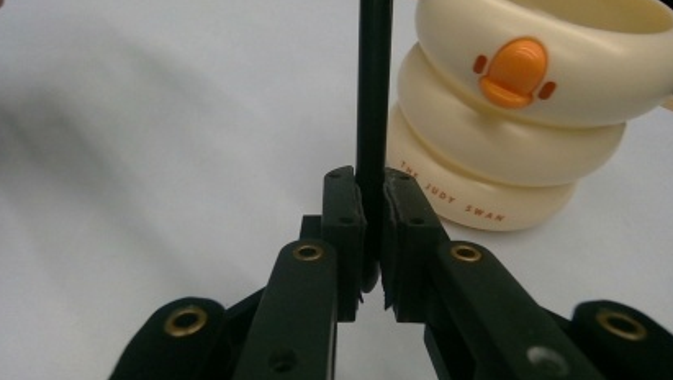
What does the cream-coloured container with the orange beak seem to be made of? Smooth plastic or ceramic
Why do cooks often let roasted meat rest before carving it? Resting helps the meat hold on to its juices when it is cut.
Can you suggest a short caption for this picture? Gripper holding a dark rod near a swan cup
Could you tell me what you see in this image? Your black gripper is holding a thin dark rod upright over a white surface, with a cream, ring-stacked container bearing an orange beak and the words "THE JUDY SWAN" behind it to the right.
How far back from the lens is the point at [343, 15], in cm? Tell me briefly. I'd estimate 33.0 cm.
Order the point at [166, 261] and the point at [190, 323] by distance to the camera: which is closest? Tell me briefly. The closer one is the point at [190, 323].
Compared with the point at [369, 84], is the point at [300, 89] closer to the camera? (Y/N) N
